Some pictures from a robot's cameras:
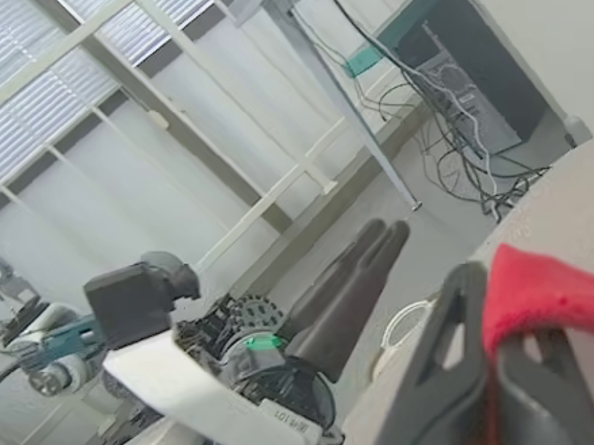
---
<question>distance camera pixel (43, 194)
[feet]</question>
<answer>8.3</answer>
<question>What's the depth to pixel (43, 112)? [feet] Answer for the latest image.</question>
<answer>8.1</answer>
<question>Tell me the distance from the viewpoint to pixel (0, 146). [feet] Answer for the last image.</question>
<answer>8.1</answer>
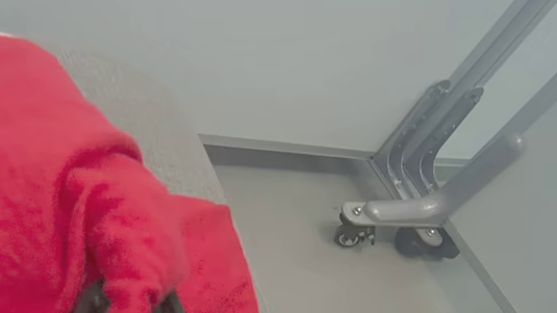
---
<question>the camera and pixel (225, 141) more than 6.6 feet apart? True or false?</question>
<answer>false</answer>
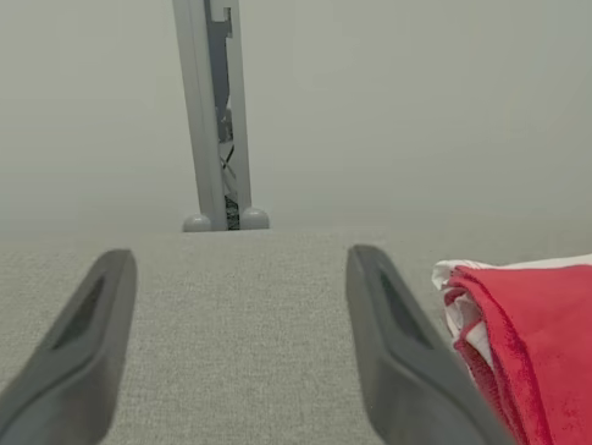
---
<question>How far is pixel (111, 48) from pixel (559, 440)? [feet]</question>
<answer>2.1</answer>
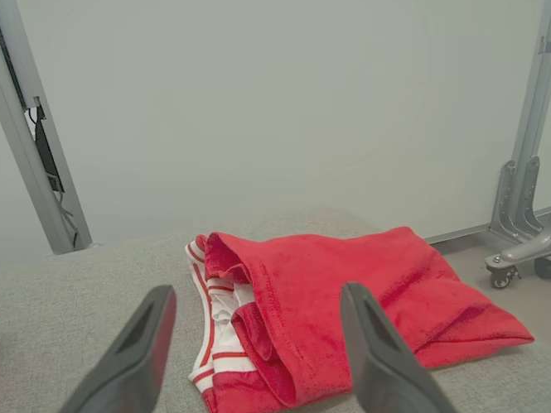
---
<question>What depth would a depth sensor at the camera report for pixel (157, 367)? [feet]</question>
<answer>0.3</answer>
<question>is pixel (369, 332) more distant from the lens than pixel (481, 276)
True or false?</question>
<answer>false</answer>
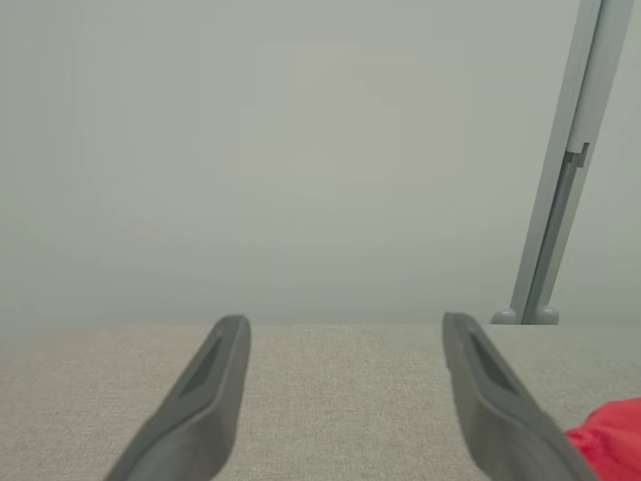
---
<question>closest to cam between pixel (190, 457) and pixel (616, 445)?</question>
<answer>pixel (190, 457)</answer>
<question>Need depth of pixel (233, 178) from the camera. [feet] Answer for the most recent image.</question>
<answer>2.2</answer>
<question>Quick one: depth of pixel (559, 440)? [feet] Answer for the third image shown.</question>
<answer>0.7</answer>
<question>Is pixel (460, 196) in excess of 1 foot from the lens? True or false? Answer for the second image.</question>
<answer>true</answer>
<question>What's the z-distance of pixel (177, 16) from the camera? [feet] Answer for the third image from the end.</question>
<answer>2.3</answer>
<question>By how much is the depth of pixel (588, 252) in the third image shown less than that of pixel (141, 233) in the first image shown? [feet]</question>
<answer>6.9</answer>
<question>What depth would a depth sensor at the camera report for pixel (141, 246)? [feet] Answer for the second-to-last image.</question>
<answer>1.5</answer>
